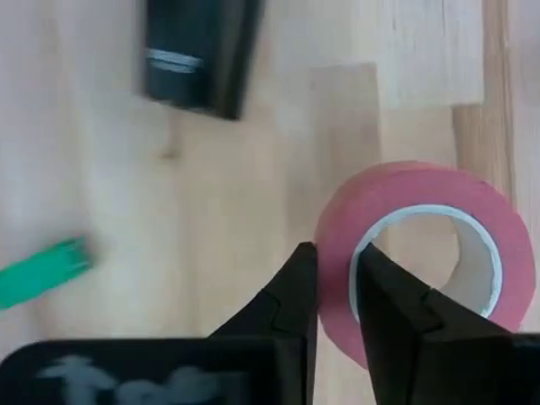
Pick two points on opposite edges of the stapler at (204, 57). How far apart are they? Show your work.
Real span: about 4.2 cm
Opposite edges: (143, 53), (250, 60)
Span in pixels = sqrt((250 - 143)^2 + (60 - 53)^2) = 107 px
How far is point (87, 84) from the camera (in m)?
0.17
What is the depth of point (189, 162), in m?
0.17
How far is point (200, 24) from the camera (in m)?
0.12
